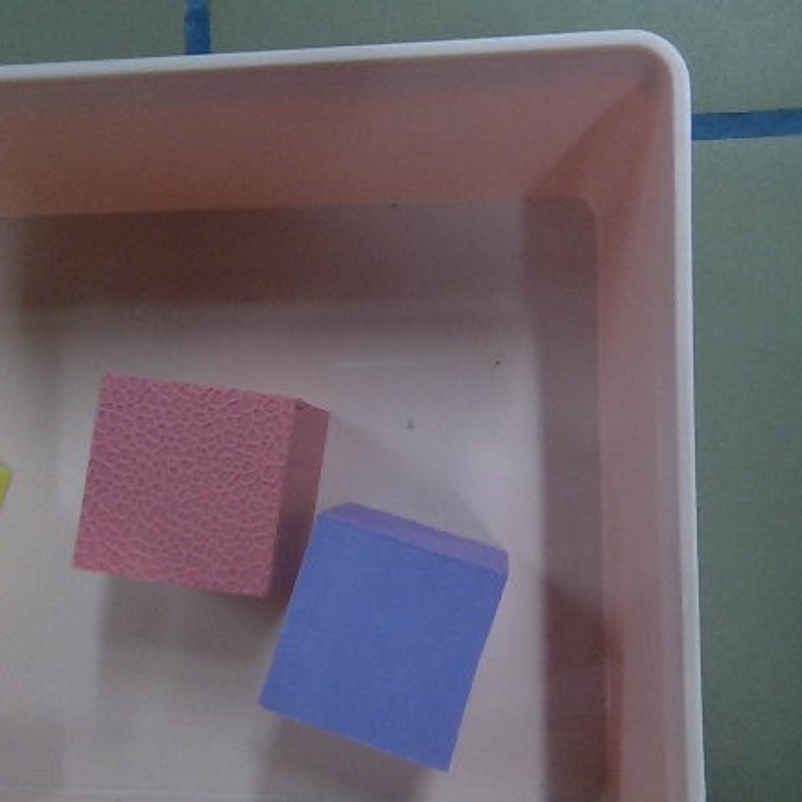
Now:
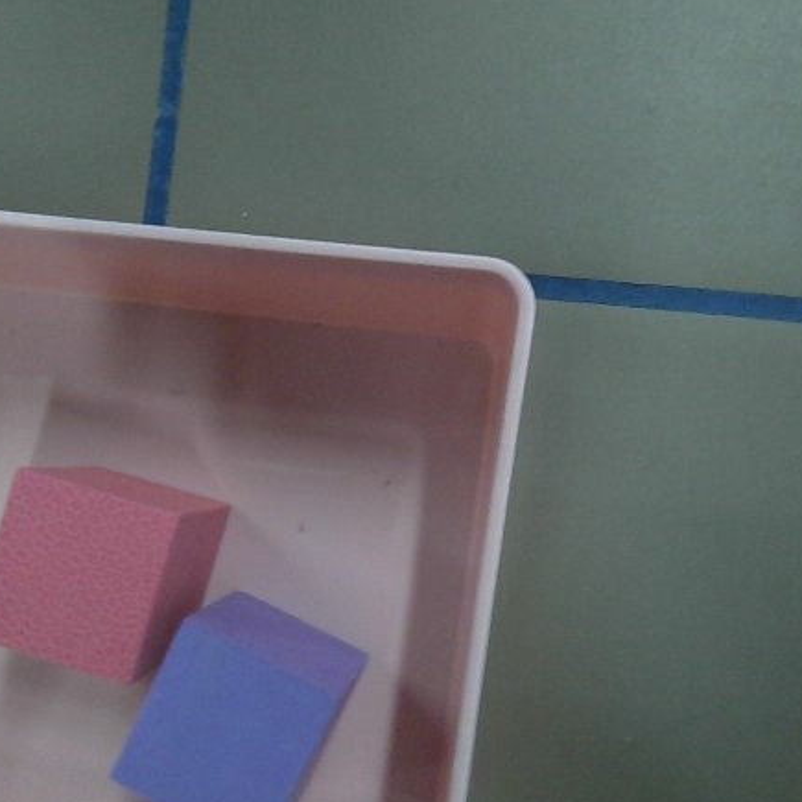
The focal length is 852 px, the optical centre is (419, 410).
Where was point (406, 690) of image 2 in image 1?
[554, 584]
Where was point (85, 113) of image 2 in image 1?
[108, 18]
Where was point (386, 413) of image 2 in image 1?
[484, 288]
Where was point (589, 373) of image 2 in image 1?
[698, 212]
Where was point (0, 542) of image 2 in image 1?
[97, 459]
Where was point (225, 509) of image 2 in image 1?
[325, 413]
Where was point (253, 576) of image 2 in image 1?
[364, 485]
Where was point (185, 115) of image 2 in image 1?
[218, 4]
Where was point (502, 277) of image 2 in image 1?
[648, 46]
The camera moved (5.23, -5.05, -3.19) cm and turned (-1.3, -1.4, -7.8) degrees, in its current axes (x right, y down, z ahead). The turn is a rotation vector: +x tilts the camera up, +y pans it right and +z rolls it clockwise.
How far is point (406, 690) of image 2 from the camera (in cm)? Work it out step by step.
In image 1: (554, 584)
Lens distortion: small
Corrected for the turn = (554, 584) rotated by (1.3, 1.4, 7.8) degrees = (551, 583)
Parallax in x = 551 - 406 = 145 px
Pixels from centre = 551 - 419 = 132 px
Depth = (focal length × move right - pixels from centre × move ahead) / parallax = (852 × 5.23 - 132 × (-3.19)) / 145 = (4455.96 - (-421.08)) / 145 = 4877.04 / 145 = 33.6 cm
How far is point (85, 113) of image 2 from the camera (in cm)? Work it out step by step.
In image 1: (108, 18)
Lens distortion: small
Corrected for the turn = (108, 18) rotated by (1.3, 1.4, 7.8) degrees = (185, -40)
Parallax in y = -40 - 113 = -153 px
Pixels from centre = -40 - 410 = -450 px
Depth = (focal length × move down - pixels from centre × move ahead) / parallax = (852 × (-5.05) - (-450) × (-3.19)) / (-153) = (-4302.6 - 1435.5) / (-153) = -5738.1 / (-153) = 37.5 cm
